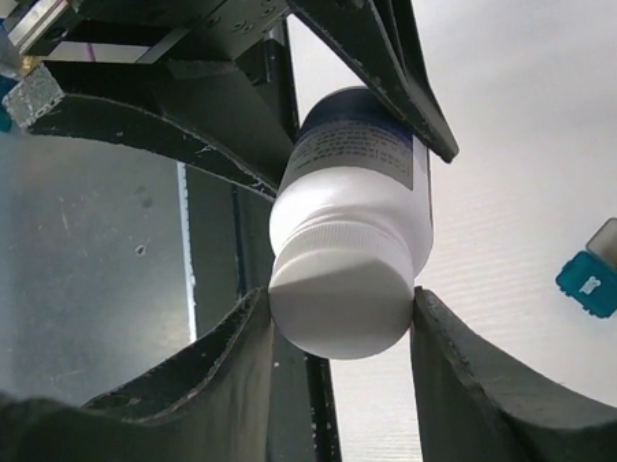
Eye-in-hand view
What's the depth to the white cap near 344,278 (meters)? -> about 0.134 m
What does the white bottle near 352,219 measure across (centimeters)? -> about 4.7 cm
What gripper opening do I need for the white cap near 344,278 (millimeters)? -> about 37 mm
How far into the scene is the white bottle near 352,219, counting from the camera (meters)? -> about 0.141 m
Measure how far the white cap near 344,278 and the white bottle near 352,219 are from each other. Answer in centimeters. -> about 1.7 cm
